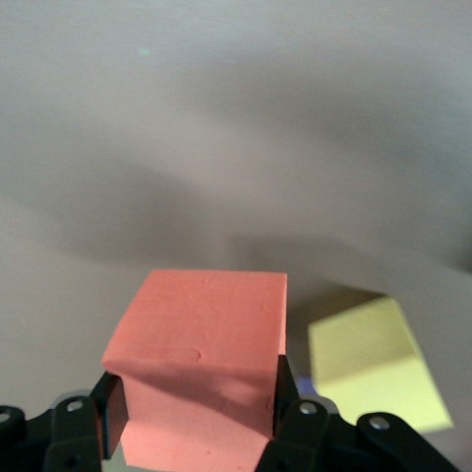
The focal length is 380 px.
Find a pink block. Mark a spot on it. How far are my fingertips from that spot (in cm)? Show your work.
Where the fingertips would meet: at (201, 384), depth ≈ 16.4 cm
Pink block: at (197, 343), depth ≈ 13.3 cm
Ahead = object depth − fingertip depth = 13.3 − 16.4 = -3.1 cm
Right of the fingertips ≈ 0.0 cm
Down from the fingertips ≈ -2.6 cm
Total distance = √(ahead² + right² + down²) = √((-3.1)² + 0.0² + (-2.6)²) = 4.0 cm
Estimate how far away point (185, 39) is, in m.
0.205
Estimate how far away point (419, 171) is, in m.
0.223
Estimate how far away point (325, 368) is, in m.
0.238
